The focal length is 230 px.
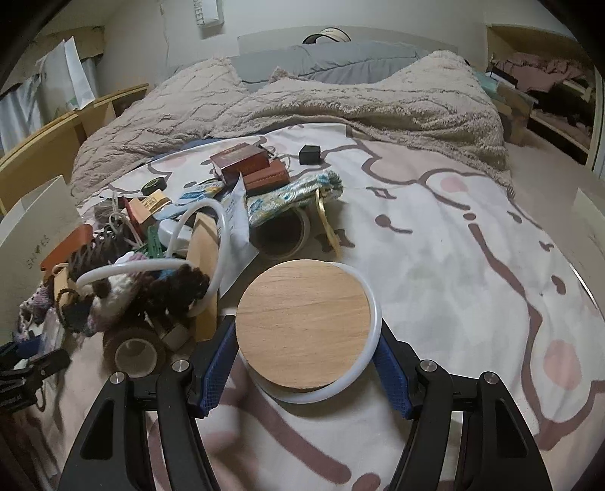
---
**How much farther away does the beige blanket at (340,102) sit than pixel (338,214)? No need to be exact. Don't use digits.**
Fifteen centimetres.

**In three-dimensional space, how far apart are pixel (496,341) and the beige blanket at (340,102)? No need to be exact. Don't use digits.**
Forty-two centimetres.

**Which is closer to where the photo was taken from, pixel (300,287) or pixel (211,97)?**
Pixel (300,287).

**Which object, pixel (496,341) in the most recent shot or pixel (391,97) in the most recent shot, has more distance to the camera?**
Pixel (391,97) in the most recent shot.

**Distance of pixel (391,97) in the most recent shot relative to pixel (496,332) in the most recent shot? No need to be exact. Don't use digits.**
Forty-one centimetres.

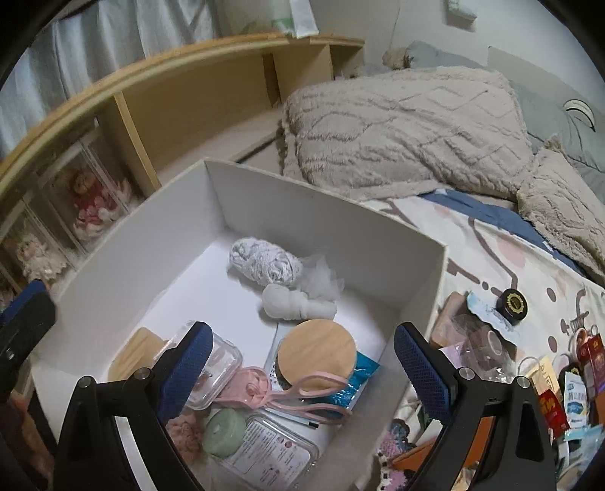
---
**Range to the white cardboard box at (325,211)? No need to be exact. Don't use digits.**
Nineteen centimetres.

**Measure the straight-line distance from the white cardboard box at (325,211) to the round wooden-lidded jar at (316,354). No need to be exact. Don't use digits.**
Twelve centimetres.

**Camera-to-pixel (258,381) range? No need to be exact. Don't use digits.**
Eighteen centimetres.

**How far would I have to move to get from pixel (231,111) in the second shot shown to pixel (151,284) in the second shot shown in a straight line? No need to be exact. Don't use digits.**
Sixty-eight centimetres.

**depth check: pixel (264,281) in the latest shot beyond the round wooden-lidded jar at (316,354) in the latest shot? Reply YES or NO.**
YES.

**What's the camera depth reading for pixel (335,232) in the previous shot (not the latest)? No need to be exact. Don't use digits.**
Nineteen centimetres.

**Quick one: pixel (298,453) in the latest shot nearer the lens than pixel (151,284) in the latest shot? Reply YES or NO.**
YES.

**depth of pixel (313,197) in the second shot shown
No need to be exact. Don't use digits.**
Nineteen centimetres.

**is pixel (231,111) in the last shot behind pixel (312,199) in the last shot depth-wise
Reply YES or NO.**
YES.

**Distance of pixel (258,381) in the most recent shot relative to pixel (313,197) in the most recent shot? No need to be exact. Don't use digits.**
Sixteen centimetres.

